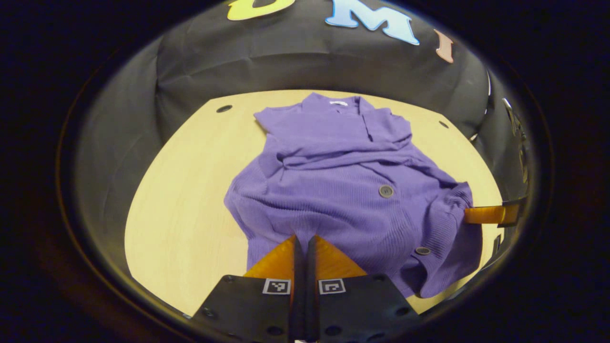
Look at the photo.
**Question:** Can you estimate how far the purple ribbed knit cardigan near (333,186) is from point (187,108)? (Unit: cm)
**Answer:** 93.2 cm

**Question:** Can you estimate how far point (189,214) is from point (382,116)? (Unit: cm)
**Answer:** 48.7 cm

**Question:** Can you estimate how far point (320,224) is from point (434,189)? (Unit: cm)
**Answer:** 23.4 cm

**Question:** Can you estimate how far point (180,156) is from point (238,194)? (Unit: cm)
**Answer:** 27.8 cm

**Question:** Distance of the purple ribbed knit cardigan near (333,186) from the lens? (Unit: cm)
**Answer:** 22.0 cm

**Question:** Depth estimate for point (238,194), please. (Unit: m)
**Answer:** 0.191 m

